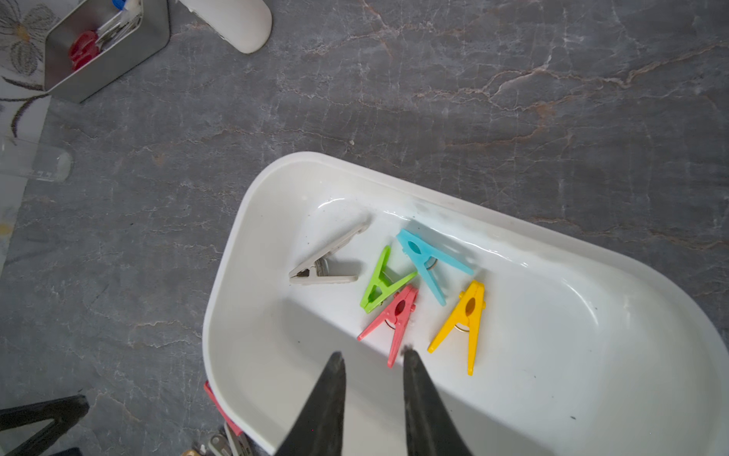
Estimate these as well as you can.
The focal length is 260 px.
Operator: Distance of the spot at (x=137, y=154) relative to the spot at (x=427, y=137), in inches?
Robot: Around 13.9 in.
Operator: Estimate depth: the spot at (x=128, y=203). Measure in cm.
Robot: Around 32.4 cm.
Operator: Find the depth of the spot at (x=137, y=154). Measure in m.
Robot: Around 0.325 m.
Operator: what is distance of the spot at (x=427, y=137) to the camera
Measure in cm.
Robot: Around 20.1 cm.
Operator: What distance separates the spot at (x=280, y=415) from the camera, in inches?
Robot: Around 6.8 in.
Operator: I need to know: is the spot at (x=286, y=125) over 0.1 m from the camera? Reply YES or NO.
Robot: YES.
